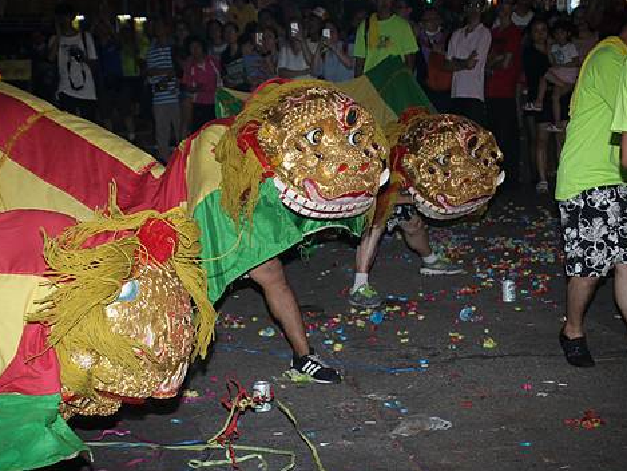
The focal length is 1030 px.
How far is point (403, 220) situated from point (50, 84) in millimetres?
8114

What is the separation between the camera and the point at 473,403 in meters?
4.89

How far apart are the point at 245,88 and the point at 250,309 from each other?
5.42 m

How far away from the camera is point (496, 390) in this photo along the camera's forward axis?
5.07m

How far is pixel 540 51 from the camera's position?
11.0 metres

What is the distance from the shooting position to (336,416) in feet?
15.7

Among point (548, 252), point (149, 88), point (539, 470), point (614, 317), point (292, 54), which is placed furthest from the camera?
point (149, 88)

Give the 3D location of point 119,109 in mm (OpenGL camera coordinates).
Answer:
(-2897, 1888, -15307)

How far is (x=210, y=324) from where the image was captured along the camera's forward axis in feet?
11.0

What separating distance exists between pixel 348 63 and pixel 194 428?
7149mm

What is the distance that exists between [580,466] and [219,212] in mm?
1877

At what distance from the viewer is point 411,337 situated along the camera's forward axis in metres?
6.03

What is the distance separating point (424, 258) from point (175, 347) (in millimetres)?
4537

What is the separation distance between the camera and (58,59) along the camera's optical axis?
1157 centimetres

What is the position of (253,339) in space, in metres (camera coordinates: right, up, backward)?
(-0.36, -0.62, -6.16)

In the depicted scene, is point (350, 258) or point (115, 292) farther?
point (350, 258)

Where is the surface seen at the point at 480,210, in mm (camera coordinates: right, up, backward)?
(974, 144, -6007)

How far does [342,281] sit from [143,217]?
4.35m

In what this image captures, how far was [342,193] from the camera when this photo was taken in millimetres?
4484

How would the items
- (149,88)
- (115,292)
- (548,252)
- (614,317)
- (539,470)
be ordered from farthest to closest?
1. (149,88)
2. (548,252)
3. (614,317)
4. (539,470)
5. (115,292)

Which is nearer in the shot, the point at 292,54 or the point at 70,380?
the point at 70,380

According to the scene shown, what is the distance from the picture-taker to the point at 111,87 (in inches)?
593

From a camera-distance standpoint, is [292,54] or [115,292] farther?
[292,54]
